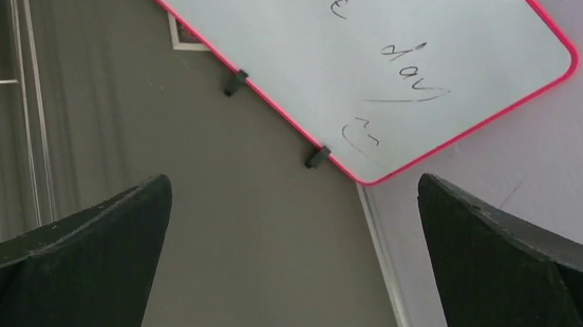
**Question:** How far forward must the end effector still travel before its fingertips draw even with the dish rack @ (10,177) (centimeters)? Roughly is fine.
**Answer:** 13 centimeters

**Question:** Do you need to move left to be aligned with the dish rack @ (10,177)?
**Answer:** yes

